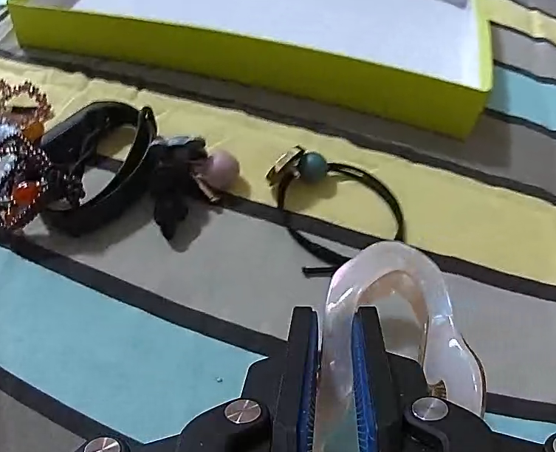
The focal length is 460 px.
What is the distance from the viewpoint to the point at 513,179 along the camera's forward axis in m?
0.20

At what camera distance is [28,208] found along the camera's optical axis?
6.22 inches

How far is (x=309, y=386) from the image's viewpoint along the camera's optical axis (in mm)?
88

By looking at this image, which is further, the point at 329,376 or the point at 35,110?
the point at 35,110

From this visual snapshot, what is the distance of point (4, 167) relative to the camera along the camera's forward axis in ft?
0.59

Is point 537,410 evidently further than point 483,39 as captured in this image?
No

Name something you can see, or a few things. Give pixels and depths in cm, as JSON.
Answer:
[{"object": "striped cloth", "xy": [112, 302], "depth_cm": 16.0}, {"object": "lime-green box", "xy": [260, 60], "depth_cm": 20.3}]

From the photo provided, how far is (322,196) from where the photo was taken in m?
0.19

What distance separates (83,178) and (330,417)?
144 millimetres

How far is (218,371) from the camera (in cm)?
14.8

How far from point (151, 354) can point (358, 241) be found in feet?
0.29

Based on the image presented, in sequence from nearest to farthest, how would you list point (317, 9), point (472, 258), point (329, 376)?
point (329, 376), point (472, 258), point (317, 9)

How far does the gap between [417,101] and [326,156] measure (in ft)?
0.16

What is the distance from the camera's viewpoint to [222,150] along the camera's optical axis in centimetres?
18.4

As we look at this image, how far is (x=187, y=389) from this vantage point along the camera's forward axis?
14.4 cm

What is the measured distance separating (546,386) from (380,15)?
0.23 metres

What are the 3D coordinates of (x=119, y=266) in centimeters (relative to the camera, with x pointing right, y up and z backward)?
(-6.1, -1.6, -16.7)

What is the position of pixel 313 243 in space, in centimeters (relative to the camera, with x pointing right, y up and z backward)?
(1.3, -0.7, -17.4)
